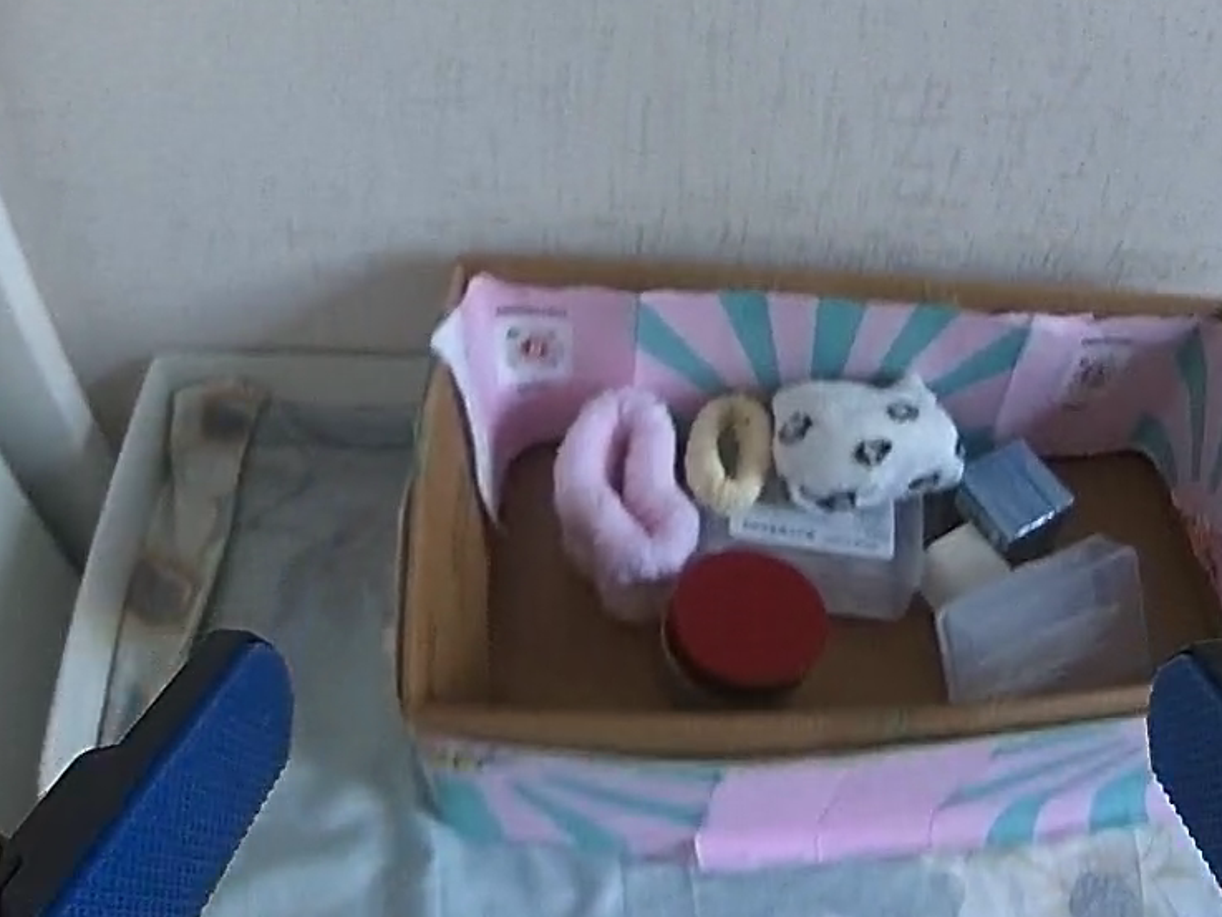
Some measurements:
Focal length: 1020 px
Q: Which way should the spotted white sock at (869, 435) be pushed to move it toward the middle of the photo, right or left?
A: Left.
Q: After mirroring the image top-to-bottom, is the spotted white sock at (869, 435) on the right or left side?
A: Right.
